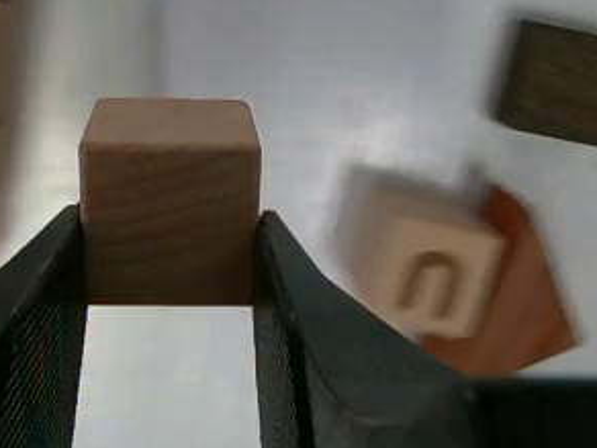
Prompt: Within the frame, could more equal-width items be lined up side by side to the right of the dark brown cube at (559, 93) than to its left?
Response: no

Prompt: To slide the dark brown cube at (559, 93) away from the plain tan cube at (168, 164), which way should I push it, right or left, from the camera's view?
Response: right

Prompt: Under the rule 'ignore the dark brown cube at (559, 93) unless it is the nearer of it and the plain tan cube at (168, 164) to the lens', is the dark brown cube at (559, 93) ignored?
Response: yes

